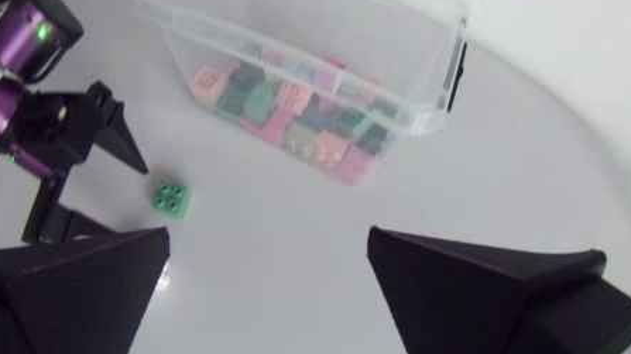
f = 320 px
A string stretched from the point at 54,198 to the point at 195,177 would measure seventeen centimetres.
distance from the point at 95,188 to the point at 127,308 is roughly thirty-two centimetres
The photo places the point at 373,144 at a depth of twenty-five centimetres.
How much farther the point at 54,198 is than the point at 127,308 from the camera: eleven centimetres.
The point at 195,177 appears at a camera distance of thirty-four centimetres.
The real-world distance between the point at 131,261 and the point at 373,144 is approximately twenty-one centimetres.
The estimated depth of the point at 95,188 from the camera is thirty-two centimetres.
